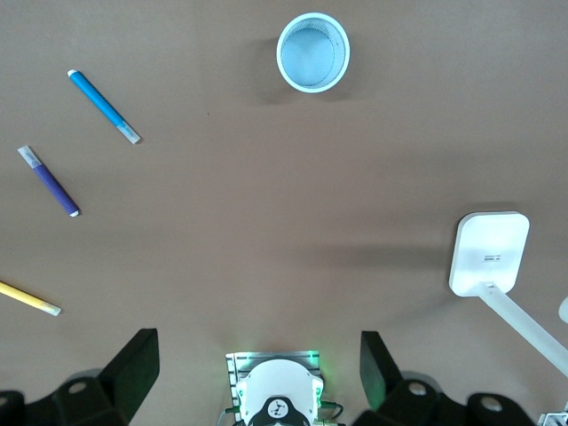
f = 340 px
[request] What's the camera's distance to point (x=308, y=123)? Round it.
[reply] It's 54 cm away.
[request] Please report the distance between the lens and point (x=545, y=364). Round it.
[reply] Looks like 74 cm.
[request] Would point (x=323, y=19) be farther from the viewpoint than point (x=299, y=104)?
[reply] no
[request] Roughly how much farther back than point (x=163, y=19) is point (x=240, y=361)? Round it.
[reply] Around 24 cm deeper.
